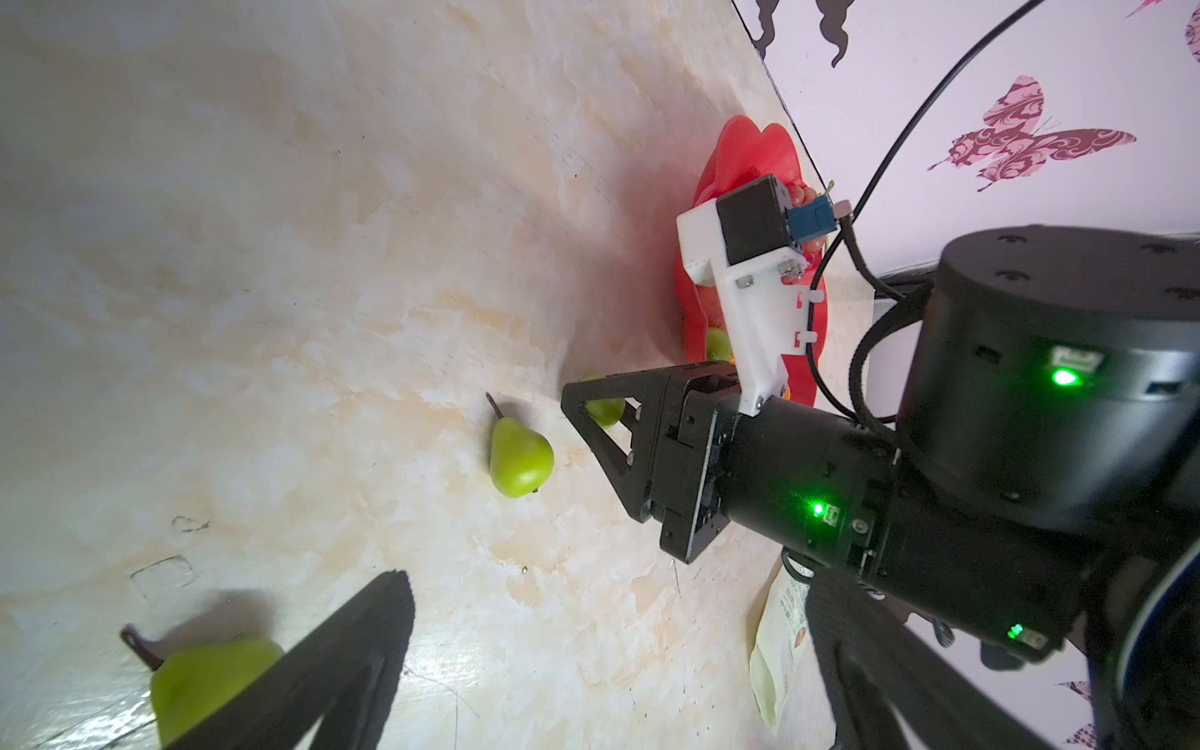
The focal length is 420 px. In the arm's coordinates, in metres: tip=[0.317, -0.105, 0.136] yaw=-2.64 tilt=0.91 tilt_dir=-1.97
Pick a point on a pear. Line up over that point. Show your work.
Pear: at (522, 454)
Where the gripper would land: (395, 492)
Gap right in the picture: about 0.048 m
Gap up in the picture: about 0.013 m
Picture right, in the arm's axes = (cos(yaw), sin(yaw)) = (cos(-2.64), sin(-2.64)) = (-0.877, -0.481)
Picture up, in the arm's axes = (-sin(yaw), cos(yaw)) = (0.481, -0.877)
Move = gap right * picture right + gap up * picture up = 0.048 * (-0.877, -0.481) + 0.013 * (0.481, -0.877) = (-0.036, -0.034) m
New position = tip + move = (0.317, -0.105) + (-0.036, -0.034) = (0.281, -0.139) m
Distance to move = sqrt((-0.036)^2 + (-0.034)^2) = 0.050 m
Lined up already (within 0.02 m)? 0.050 >= 0.02, so no
